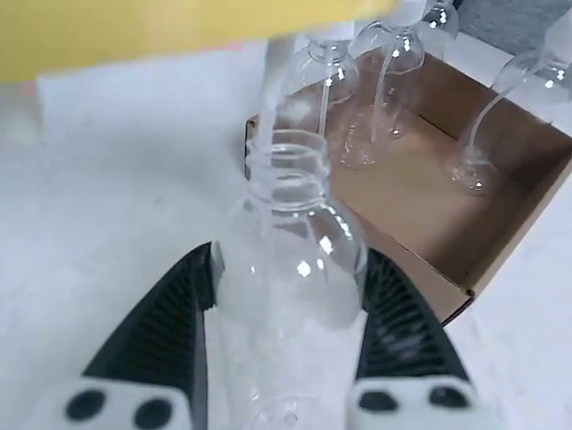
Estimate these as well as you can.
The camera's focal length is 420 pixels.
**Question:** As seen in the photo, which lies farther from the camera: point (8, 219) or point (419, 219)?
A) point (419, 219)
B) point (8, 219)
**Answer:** A)

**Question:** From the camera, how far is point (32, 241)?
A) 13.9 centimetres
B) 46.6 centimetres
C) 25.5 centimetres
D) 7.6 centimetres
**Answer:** C)

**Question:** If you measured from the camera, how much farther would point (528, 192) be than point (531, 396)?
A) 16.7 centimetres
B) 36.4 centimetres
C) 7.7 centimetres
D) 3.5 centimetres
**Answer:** C)

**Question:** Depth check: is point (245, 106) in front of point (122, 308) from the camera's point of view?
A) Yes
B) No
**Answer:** B)

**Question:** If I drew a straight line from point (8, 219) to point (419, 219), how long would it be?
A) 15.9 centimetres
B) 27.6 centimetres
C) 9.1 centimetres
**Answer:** B)

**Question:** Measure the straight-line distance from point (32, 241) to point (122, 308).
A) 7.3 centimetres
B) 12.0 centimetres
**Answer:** A)

